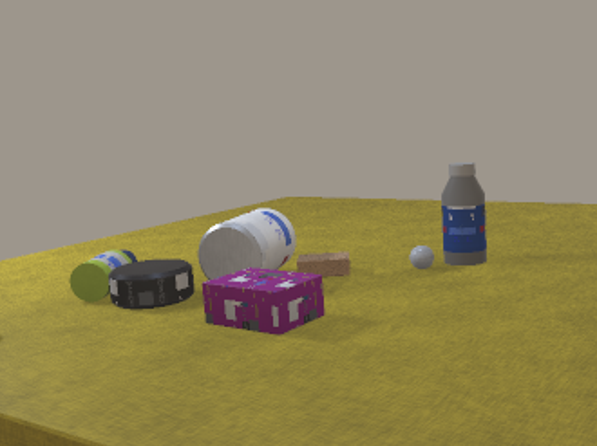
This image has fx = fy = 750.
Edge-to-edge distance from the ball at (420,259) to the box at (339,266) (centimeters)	6.8
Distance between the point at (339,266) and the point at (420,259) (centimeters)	9.1
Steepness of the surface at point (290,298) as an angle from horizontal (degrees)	89
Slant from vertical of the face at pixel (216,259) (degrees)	0
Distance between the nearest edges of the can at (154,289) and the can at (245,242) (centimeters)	1.0
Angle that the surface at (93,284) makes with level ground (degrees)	90
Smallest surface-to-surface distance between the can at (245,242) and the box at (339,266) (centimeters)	0.9
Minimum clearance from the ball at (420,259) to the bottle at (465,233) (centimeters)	2.1
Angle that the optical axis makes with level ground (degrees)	9
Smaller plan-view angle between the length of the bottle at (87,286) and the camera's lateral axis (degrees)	81
